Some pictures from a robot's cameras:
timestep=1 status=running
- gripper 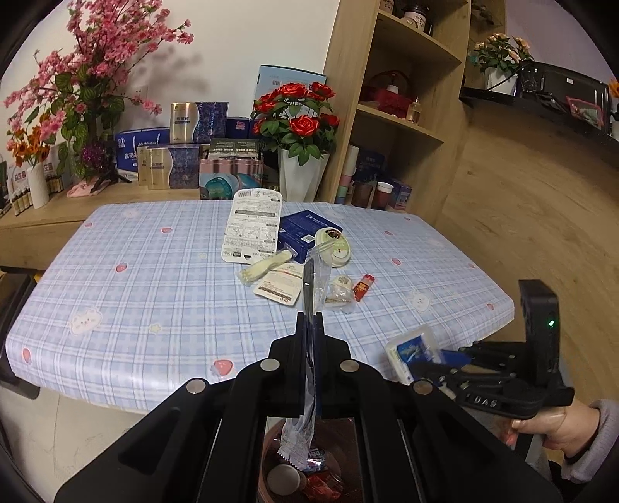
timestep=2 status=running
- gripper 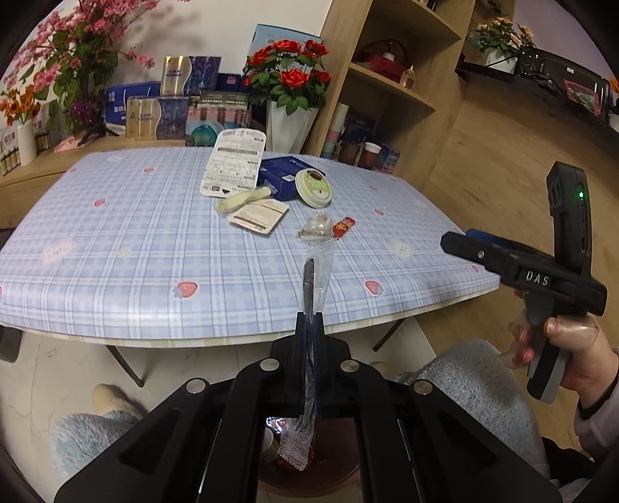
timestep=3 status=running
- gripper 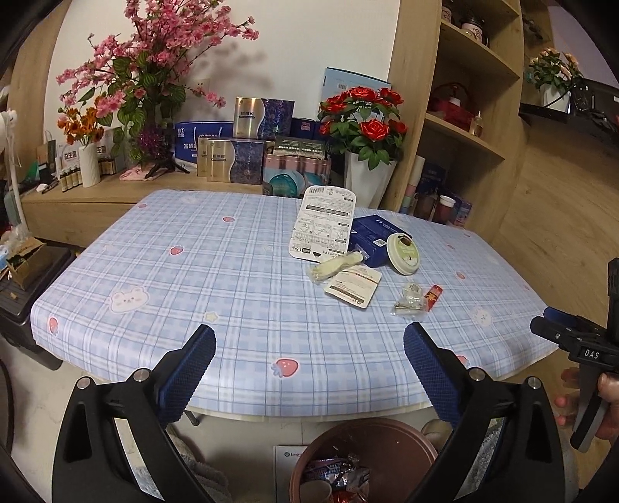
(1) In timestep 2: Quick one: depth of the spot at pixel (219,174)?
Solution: The range from the camera to the spot at pixel (219,174) is 42.6 cm.
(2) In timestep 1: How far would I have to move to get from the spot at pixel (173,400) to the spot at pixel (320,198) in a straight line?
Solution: The segment joining the spot at pixel (173,400) and the spot at pixel (320,198) has a length of 84.5 cm.
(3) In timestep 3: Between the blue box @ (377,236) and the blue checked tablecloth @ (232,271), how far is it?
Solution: distance from the blue checked tablecloth @ (232,271) to the blue box @ (377,236) is roughly 29.5 cm
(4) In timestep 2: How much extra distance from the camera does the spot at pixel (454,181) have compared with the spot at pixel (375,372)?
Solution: The spot at pixel (454,181) is farther from the camera than the spot at pixel (375,372) by 72.9 cm.
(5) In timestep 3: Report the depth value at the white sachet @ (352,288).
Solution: The camera is separated from the white sachet @ (352,288) by 36.3 cm.
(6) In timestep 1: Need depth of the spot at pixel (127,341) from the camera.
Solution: The spot at pixel (127,341) appears at a camera distance of 24.7 cm.
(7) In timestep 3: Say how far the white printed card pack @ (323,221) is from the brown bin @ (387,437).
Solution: The actual distance between the white printed card pack @ (323,221) and the brown bin @ (387,437) is close to 45.4 cm.
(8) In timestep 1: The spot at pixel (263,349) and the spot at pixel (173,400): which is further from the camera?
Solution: Of the spot at pixel (263,349) and the spot at pixel (173,400), the one farther from the camera is the spot at pixel (263,349).
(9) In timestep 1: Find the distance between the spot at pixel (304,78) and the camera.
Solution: The camera is separated from the spot at pixel (304,78) by 75.2 cm.
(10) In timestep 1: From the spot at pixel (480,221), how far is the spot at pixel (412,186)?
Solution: As the crow flies, the spot at pixel (480,221) to the spot at pixel (412,186) is 34.3 cm.
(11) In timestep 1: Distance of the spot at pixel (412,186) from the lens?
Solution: Looking through the camera, the spot at pixel (412,186) is about 95.4 cm away.
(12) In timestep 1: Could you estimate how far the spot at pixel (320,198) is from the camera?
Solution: In camera coordinates, the spot at pixel (320,198) has a depth of 85.3 cm.
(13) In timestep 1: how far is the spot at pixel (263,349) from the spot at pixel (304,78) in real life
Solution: The straight-line distance between the spot at pixel (304,78) and the spot at pixel (263,349) is 94.9 cm.
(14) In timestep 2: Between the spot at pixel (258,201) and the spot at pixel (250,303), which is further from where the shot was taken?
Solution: For the spot at pixel (250,303) versus the spot at pixel (258,201), the deeper object is the spot at pixel (258,201).
